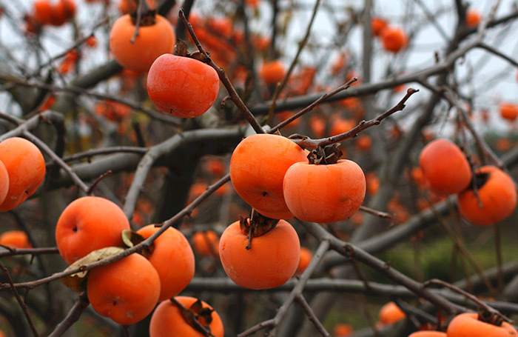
Q1. the ripe persimmon at (264,172) how wide
Reply in plain English.
A1. roughly 0.07 m

Q2. Jaw opening for the brown calyx at (256,225)? Reply in plain English.
A2. It's about 0.04 m across.

Q3. distance from camera to the leaf on branch at (86,260)? Reply in plain English.
A3. 0.59 m from the camera.

Q4. Say the depth of the brown calyx at (256,225). Reply in plain English.
A4. Estimated at 0.60 m.

